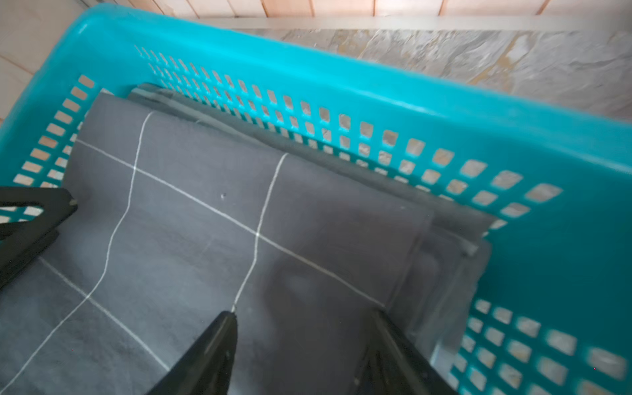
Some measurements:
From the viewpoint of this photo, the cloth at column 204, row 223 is 0.12 metres away.
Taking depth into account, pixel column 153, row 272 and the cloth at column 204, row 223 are 0.04 metres apart.
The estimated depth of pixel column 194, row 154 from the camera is 0.12 metres.
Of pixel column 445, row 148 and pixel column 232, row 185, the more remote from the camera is pixel column 232, row 185.
